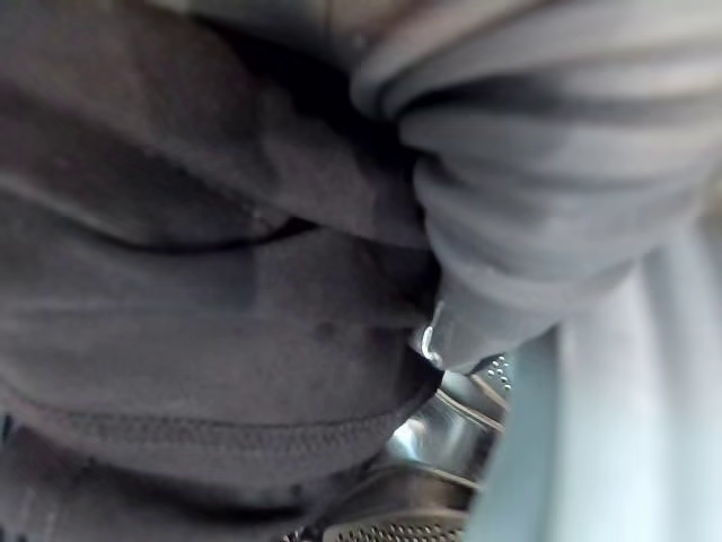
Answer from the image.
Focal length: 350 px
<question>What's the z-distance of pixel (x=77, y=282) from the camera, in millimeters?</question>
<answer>Approximately 77 mm</answer>
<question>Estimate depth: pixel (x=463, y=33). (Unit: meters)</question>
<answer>Approximately 0.045 m</answer>
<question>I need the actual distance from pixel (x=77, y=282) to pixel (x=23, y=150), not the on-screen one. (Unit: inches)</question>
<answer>Approximately 1.2 in</answer>
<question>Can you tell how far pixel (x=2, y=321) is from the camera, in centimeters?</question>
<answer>Approximately 7.7 cm</answer>
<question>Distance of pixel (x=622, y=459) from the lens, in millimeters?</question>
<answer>Approximately 80 mm</answer>
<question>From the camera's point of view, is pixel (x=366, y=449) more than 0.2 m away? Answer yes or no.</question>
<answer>No</answer>
